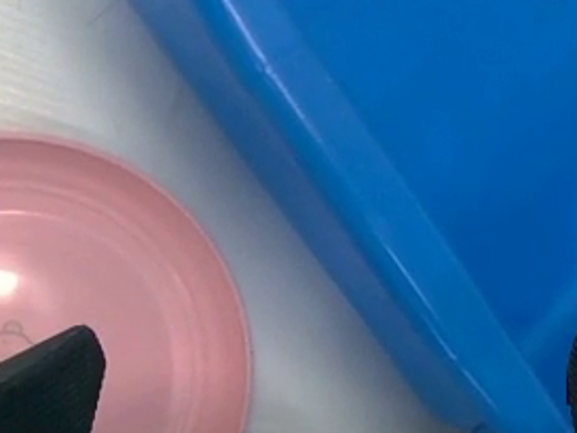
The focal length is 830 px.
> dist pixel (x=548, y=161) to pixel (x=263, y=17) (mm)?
Looks like 270 millimetres.
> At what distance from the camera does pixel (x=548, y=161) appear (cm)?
Looks like 48 centimetres.
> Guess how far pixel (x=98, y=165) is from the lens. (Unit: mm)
Somewhere near 365 millimetres.
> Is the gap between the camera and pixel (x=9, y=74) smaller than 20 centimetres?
No
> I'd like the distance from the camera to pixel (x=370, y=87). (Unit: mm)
Around 435 millimetres.
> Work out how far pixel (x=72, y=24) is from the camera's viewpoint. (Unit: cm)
Around 38 centimetres.
